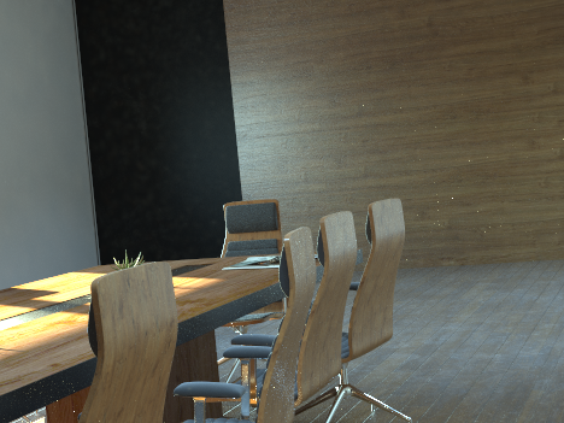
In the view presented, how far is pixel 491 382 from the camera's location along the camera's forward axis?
6098 millimetres

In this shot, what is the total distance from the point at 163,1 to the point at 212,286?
28.5ft

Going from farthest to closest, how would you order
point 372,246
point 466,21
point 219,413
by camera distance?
point 466,21 > point 219,413 > point 372,246

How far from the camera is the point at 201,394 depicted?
3367 millimetres

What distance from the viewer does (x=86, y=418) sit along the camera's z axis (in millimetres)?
2590

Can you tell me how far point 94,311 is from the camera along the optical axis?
2.58 meters

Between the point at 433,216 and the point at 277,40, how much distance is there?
277 cm

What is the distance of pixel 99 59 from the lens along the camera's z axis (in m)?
13.6

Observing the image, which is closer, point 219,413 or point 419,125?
point 219,413

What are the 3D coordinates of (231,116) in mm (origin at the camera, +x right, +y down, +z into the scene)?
(-612, -1166, 13004)

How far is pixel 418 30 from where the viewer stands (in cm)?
1205

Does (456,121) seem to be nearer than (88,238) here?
Yes

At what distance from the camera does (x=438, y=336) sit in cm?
771

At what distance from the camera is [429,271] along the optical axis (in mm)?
11755

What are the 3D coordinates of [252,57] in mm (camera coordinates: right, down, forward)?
(-355, -1855, 12752)

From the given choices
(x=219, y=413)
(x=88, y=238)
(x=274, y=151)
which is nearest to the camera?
(x=219, y=413)

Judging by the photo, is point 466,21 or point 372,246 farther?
point 466,21

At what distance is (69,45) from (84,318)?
9.65 metres

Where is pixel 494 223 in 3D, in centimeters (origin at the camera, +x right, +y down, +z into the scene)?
(236, 13, 1193)

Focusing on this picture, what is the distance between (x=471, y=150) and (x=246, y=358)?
27.5ft

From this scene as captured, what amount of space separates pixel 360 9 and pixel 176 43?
7.94 feet

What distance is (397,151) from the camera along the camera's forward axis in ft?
40.1

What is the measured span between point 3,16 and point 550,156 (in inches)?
251
